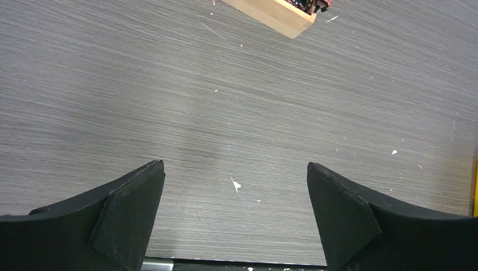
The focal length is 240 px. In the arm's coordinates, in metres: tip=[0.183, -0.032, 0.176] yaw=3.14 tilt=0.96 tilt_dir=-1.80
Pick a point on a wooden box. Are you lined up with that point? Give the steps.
Wooden box: at (274, 12)
Going straight down, the gripper lands at: (197, 157)
Error right in the image ≈ 0.093 m
Error up in the image ≈ 0.185 m
Image right, in the arm's axes = (cos(yaw), sin(yaw)) = (cos(3.14), sin(3.14)) = (-1.000, 0.002)
Image up, in the arm's axes = (-sin(yaw), cos(yaw)) = (-0.002, -1.000)
Move = error right × image right + error up × image up = 0.093 × (-1.000, 0.002) + 0.185 × (-0.002, -1.000) = (-0.093, -0.185) m
Target = tip + move = (0.183, -0.032) + (-0.093, -0.185) = (0.090, -0.217) m
Length of the move = √((-0.093)² + (-0.185)²) = 0.207 m
Lined up (within 0.02 m)? 0.207 ≥ 0.02, so no
